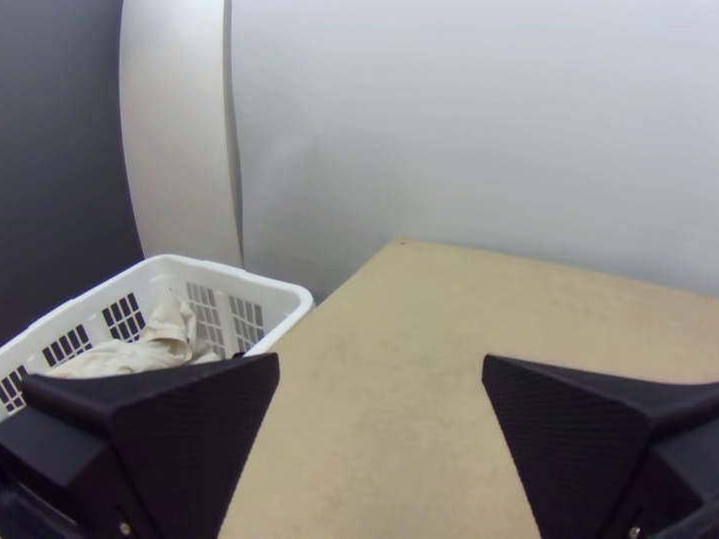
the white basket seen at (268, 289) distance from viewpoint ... 487 millimeters
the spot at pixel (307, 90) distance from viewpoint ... 576 millimeters
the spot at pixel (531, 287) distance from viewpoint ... 441 millimeters
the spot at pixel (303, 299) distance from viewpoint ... 447 millimeters
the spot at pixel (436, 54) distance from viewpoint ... 461 millimeters
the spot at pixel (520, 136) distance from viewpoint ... 464 millimeters
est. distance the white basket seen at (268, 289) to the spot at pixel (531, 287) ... 376 millimeters
